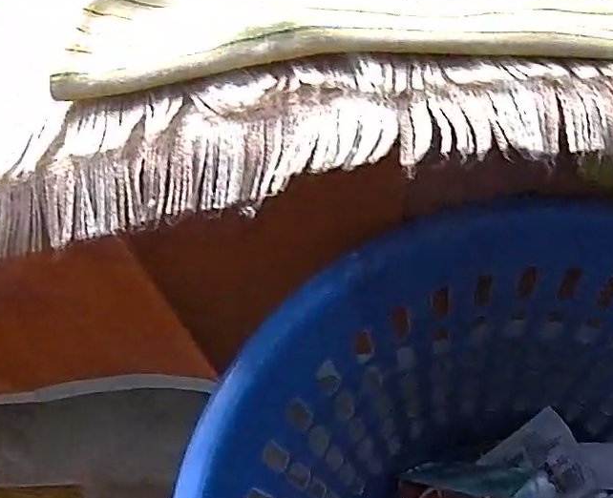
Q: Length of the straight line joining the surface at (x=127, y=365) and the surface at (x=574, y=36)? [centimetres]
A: 25.0 cm.
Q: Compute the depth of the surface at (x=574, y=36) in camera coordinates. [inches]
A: 5.9 in.
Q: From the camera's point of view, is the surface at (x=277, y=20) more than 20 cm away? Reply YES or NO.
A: NO.
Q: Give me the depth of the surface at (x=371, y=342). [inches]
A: 8.7 in.
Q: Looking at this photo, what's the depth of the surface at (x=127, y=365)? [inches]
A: 11.5 in.
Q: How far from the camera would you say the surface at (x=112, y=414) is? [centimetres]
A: 45.9 cm.
